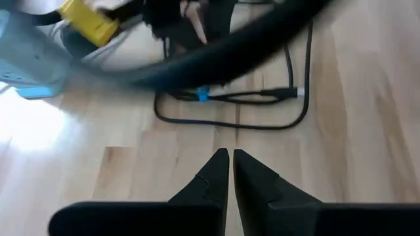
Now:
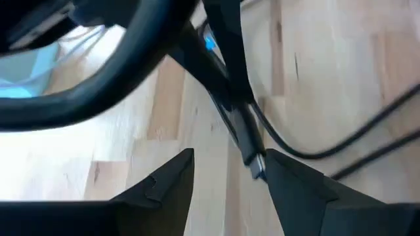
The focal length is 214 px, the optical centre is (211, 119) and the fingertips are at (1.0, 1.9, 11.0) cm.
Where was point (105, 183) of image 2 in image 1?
[117, 165]
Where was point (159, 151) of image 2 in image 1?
[162, 139]
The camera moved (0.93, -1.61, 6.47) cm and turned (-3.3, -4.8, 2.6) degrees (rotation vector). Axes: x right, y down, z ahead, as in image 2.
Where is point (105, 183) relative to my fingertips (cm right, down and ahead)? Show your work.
Same point in image 1: (117, 165)
Lens distortion: small
Corrected for the turn = (117, 165) rotated by (3.3, 4.8, -2.6) degrees = (140, 155)
Disparity in x = 140 - 105 = 35 px
Pixels from centre = 140 - 211 = -71 px
Depth = (focal length × move right - pixels from centre × move ahead) / disparity = (214 × 0.93 - (-71) × 6.47) / 35 = (199.02 - (-459.37)) / 35 = 658.39 / 35 = 18.8 cm
Right of the camera = (x - centre x) × depth / focal length = (105 - 211) × 18.8 / 214 = -9.3 cm
Down from the camera = (y - centre y) × depth / focal length = (183 - 119) × 18.8 / 214 = 5.6 cm
From the fingertips = (right, down, depth) - fingertips = (-9.3, 5.6, 18.8) - (1.0, 1.9, 11.0) = (-10.3, 3.7, 7.8) cm
If I closed now, would that point be between the fingertips? no
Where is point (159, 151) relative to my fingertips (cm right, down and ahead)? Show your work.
Same point in image 1: (162, 139)
Lens distortion: small
Corrected for the turn = (162, 139) rotated by (3.3, 4.8, -2.6) degrees = (181, 128)
Disparity in y = 128 - 151 = -23 px
Pixels from centre = 128 - 119 = 9 px
Depth = (focal length × move down - pixels from centre × move ahead) / disparity = (214 × (-1.61) - 9 × 6.47) / (-23) = (-344.54 - 58.23) / (-23) = -402.77 / (-23) = 17.5 cm
Right of the camera = (x - centre x) × depth / focal length = (159 - 211) × 17.5 / 214 = -4.3 cm
Down from the camera = (y - centre y) × depth / focal length = (151 - 119) × 17.5 / 214 = 2.6 cm
From the fingertips = (right, down, depth) - fingertips = (-4.3, 2.6, 17.5) - (1.0, 1.9, 11.0) = (-5.3, 0.7, 6.5) cm
If I closed now, would that point be between the fingertips? no
